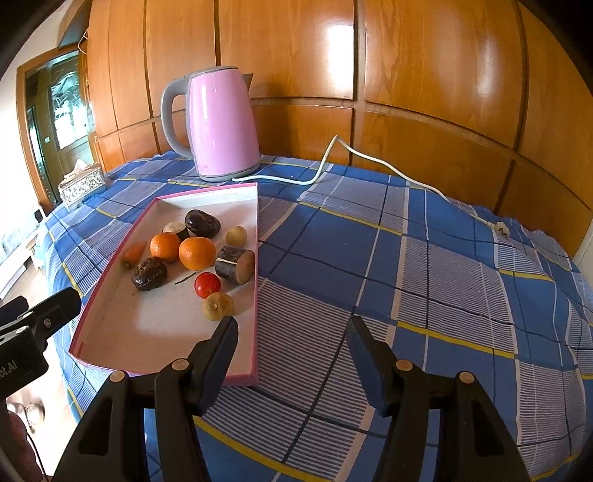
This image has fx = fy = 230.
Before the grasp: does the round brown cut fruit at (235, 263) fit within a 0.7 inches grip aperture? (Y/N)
N.
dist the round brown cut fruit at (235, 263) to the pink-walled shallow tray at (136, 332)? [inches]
4.9 inches.
